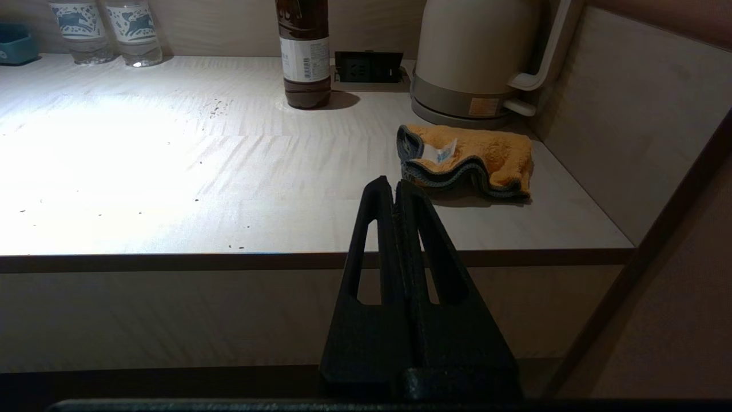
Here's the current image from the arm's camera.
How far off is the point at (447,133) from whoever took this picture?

0.395 m

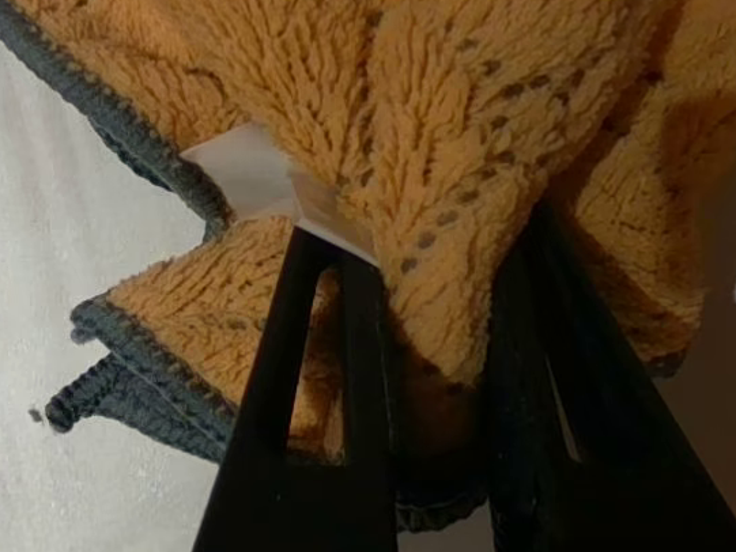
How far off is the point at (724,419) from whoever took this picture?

0.177 m

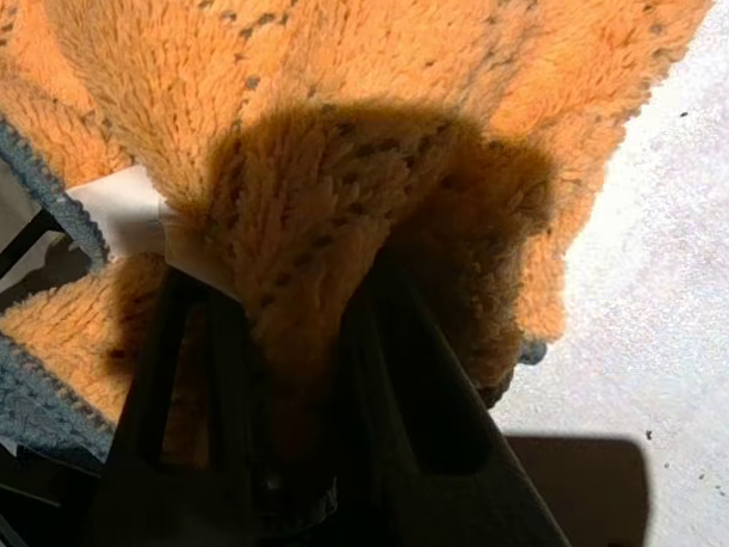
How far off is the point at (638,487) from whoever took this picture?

0.159 m

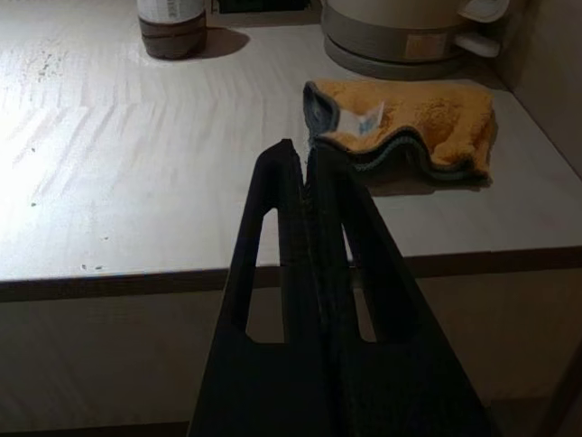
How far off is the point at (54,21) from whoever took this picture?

0.635 m

